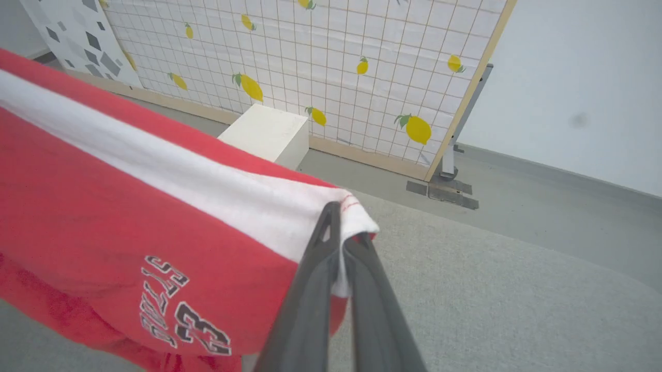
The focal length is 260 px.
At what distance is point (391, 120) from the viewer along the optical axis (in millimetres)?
805

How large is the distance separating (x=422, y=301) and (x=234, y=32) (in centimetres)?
88.4

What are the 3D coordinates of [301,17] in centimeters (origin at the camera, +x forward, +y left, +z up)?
(68.6, 7.7, 45.8)

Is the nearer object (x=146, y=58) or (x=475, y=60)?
(x=475, y=60)

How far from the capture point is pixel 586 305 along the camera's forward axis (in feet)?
0.991

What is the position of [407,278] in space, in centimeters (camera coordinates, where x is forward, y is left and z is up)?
(30.8, -9.3, -11.3)

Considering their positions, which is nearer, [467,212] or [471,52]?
[471,52]

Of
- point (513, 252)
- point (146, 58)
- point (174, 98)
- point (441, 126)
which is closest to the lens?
point (513, 252)

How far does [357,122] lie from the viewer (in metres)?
0.858

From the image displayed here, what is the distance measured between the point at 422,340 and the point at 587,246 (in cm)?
89.8

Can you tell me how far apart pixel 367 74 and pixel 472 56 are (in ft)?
0.879

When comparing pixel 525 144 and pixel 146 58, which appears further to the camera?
pixel 146 58

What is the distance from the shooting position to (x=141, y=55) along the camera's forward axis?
98.7cm

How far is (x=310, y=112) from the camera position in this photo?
898 millimetres

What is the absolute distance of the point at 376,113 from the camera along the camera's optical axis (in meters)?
0.809

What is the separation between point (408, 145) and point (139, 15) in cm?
103.2

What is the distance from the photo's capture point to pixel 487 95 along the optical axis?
0.808m

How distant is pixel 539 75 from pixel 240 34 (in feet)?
2.940

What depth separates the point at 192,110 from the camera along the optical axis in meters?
1.121

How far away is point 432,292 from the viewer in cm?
29.8

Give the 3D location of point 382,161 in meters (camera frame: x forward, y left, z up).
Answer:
(0.932, -0.191, 0.088)

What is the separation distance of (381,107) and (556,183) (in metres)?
0.732

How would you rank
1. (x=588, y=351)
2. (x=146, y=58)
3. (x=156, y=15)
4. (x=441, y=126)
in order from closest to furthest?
(x=588, y=351), (x=441, y=126), (x=156, y=15), (x=146, y=58)
